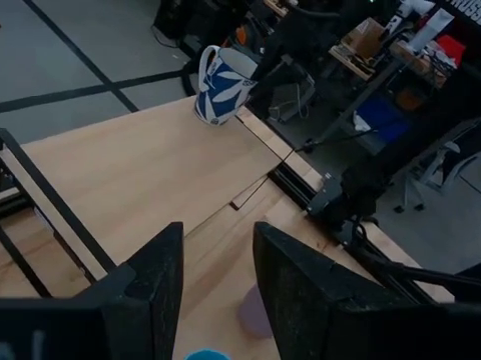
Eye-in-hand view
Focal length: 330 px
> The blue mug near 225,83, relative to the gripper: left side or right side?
right
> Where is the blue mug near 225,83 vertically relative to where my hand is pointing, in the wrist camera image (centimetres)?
up: 2.9
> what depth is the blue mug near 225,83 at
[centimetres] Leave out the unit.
50.5
